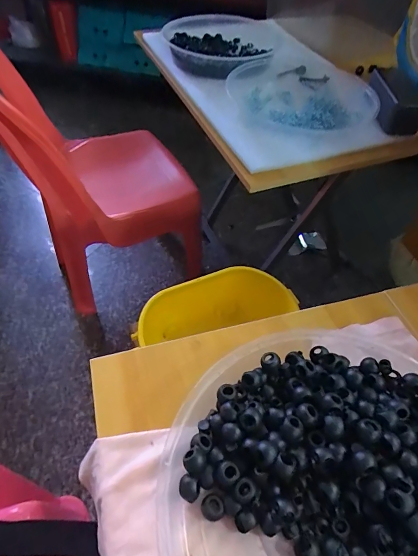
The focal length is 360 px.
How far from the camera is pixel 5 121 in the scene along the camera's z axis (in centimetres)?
51.5

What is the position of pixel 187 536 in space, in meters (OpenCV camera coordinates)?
(-0.014, 0.167, 0.235)

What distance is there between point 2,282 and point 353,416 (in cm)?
101.8

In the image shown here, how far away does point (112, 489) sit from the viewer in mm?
251

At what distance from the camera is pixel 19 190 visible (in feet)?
3.99

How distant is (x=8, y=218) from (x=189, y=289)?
826 mm

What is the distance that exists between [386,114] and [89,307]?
774 millimetres

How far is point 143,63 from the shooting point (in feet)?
4.88

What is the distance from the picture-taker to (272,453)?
0.24 metres

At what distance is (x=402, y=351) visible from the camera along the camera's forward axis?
33.0 centimetres

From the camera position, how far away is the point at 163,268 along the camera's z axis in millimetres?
1059

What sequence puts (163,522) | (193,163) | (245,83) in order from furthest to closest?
(193,163) → (245,83) → (163,522)

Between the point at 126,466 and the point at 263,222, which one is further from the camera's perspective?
the point at 263,222

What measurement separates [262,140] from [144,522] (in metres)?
0.55

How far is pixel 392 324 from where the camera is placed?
34.4 centimetres

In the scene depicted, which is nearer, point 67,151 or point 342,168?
point 342,168

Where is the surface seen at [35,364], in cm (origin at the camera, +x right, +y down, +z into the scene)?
(-41.7, 20.7, 87.3)

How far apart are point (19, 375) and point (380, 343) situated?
80.8 centimetres

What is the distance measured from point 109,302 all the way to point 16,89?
20.53 inches

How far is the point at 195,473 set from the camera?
245 millimetres

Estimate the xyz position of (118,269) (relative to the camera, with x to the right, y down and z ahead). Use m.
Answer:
(-0.263, -0.024, 1.055)

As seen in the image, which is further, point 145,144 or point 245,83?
point 145,144

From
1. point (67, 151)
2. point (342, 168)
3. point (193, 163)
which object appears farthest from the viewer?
point (193, 163)
